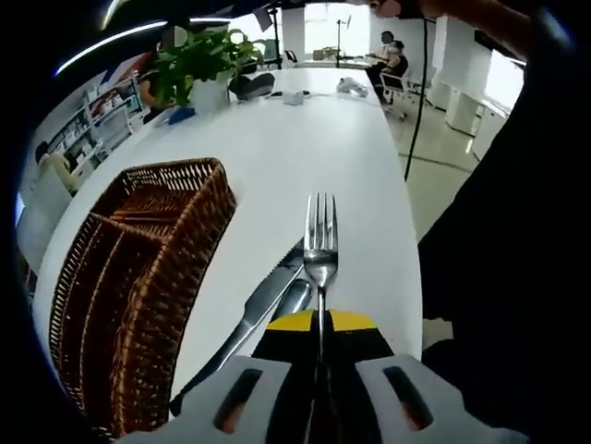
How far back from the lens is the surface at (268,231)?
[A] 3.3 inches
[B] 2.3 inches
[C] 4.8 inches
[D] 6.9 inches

[D]

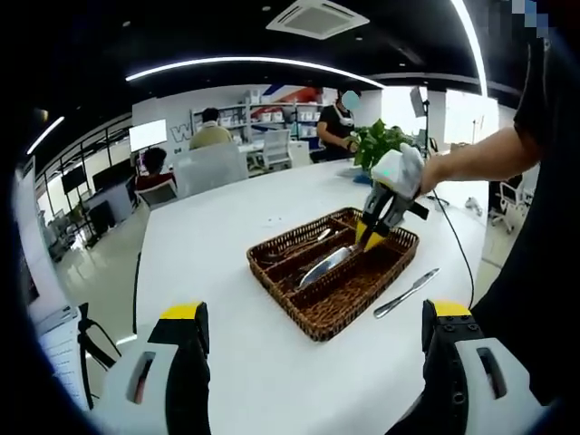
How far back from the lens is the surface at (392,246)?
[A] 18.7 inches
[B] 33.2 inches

[A]

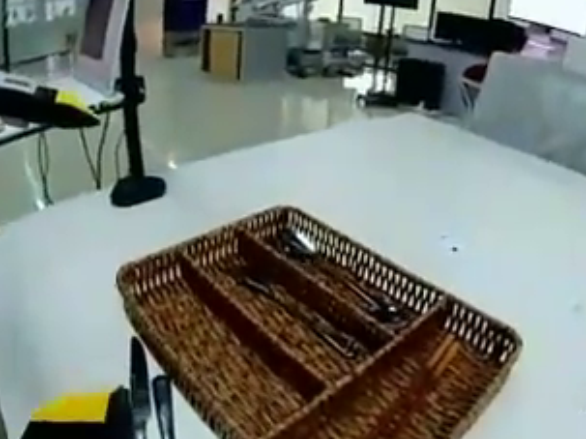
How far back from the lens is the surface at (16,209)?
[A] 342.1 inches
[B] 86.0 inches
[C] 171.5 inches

[B]

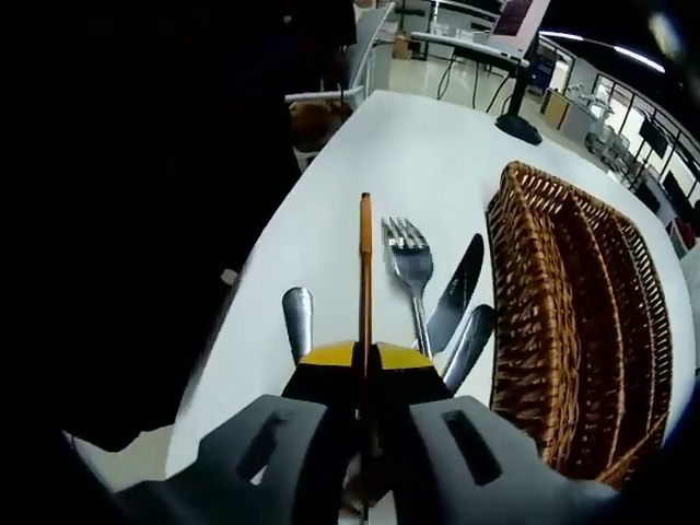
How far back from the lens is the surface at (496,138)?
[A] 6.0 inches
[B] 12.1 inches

[B]

